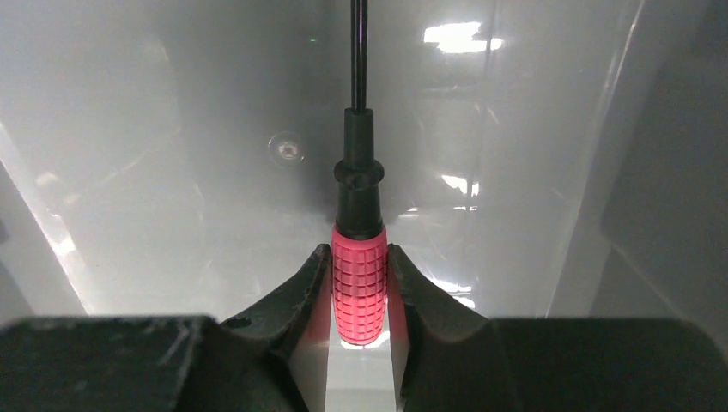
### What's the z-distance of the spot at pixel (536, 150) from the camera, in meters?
roughly 0.149 meters

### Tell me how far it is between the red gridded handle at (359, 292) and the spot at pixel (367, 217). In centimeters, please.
roughly 3.0 centimeters

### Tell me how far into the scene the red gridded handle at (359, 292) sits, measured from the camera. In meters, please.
roughly 0.138 meters

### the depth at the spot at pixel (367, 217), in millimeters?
roughly 126 millimeters

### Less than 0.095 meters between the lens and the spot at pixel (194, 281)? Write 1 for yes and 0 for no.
0

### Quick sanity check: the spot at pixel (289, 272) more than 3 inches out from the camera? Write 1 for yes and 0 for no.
1

